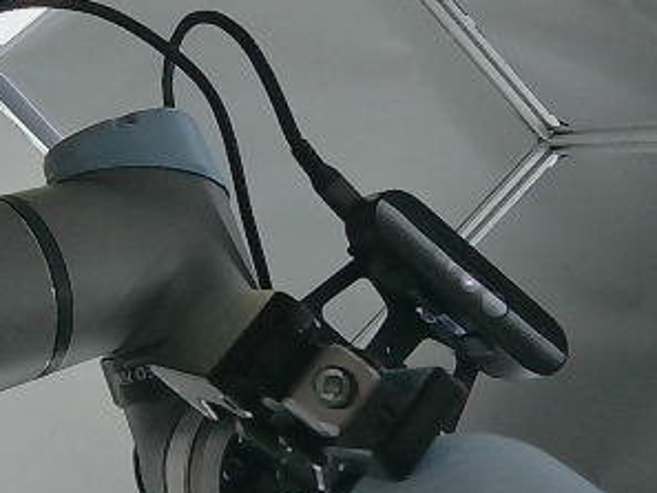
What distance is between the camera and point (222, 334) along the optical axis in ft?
1.06

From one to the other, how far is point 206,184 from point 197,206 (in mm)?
19

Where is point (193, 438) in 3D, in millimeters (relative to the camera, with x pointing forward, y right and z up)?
(383, -50, -71)

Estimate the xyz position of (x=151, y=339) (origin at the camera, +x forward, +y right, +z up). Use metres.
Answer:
(0.389, -0.067, -0.035)

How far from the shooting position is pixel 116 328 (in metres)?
0.37

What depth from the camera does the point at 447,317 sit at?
0.39 metres

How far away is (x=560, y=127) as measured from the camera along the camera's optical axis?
147.7 centimetres

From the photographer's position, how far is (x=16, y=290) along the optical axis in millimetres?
338

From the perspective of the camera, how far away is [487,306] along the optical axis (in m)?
0.38

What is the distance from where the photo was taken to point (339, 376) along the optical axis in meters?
0.29

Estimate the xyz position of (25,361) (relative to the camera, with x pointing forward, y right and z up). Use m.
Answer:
(0.349, -0.104, -0.040)

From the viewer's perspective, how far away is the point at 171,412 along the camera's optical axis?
15.96 inches

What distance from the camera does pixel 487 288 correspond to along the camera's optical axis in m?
0.38
